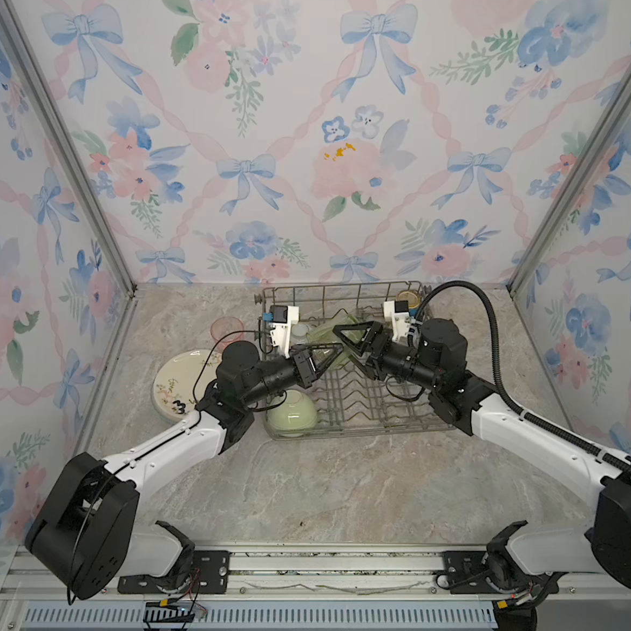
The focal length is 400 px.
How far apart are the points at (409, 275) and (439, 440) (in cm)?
53.0
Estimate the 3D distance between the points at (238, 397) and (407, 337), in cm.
32.2
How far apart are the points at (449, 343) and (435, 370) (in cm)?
5.7
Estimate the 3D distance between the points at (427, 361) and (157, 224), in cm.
82.5
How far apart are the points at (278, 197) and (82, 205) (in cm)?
48.9
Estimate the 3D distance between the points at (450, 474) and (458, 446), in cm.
7.1
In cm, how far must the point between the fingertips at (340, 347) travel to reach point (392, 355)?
9.6
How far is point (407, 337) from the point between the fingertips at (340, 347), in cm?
12.3
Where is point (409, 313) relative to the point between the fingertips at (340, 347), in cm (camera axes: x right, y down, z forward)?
12.7, -6.2, 0.2
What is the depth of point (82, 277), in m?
1.019
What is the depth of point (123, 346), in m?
1.113
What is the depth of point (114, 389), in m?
1.013
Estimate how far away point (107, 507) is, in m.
0.424
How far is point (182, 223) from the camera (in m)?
1.096
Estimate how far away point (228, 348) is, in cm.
62.1
